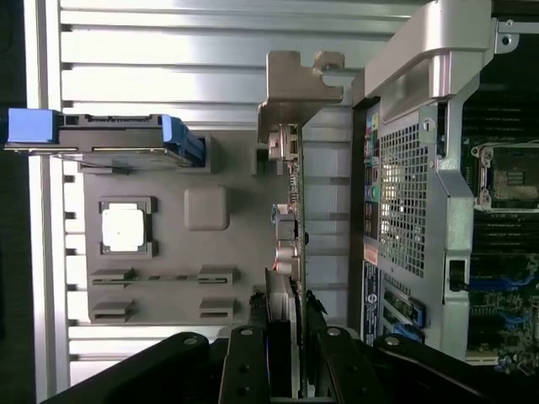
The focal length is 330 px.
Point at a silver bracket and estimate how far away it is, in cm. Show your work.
Position in the image: (298, 93)
Edge pixels: (267, 97), (342, 97)
Apparent span = 342 - 267 = 75 px
Physical span ~ 2.4 cm
Depth = focal length * physical span / apparent span = 330 * 2.4 / 75 = 10.6 cm
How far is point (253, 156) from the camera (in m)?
0.320
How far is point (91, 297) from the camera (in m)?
0.355
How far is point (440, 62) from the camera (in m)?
0.205
